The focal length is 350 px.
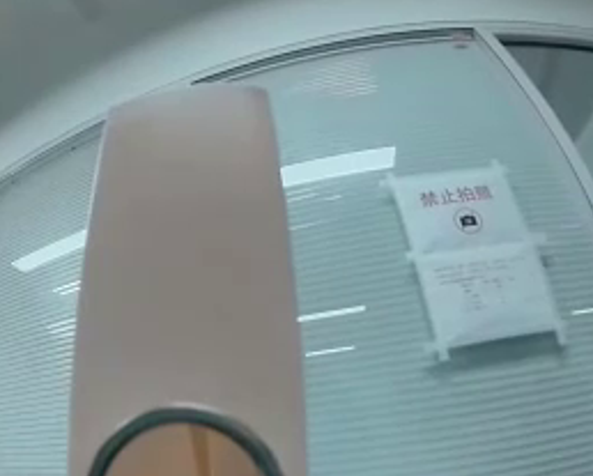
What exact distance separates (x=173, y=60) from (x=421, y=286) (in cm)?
138.3

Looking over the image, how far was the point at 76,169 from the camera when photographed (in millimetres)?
1293

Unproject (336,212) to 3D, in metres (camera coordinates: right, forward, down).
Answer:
(0.107, 0.993, -0.068)

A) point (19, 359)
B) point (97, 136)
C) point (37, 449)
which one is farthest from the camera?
point (97, 136)

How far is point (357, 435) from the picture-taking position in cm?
69.3

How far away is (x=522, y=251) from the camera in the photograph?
86.9cm

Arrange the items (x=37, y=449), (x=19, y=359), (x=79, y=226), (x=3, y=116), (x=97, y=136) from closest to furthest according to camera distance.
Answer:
1. (x=37, y=449)
2. (x=19, y=359)
3. (x=79, y=226)
4. (x=97, y=136)
5. (x=3, y=116)

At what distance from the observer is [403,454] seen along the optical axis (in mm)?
663

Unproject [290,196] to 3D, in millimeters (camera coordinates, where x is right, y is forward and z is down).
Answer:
(-15, 1040, -117)

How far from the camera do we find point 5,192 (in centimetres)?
135.3

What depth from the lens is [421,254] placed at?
0.89m

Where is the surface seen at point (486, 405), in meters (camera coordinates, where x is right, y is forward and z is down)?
(0.445, 0.703, 0.335)

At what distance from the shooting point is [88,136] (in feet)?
4.53

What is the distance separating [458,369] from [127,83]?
5.461ft

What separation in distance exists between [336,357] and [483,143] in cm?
77.6

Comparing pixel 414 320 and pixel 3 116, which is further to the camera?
pixel 3 116

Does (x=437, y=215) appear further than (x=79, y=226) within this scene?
No

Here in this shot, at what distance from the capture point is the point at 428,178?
1.01 metres

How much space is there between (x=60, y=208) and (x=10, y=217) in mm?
327

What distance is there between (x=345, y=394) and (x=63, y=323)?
2.913 feet

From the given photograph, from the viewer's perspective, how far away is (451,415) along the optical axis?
2.293 feet

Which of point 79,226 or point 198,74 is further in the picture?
point 198,74

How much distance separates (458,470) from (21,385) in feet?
4.24
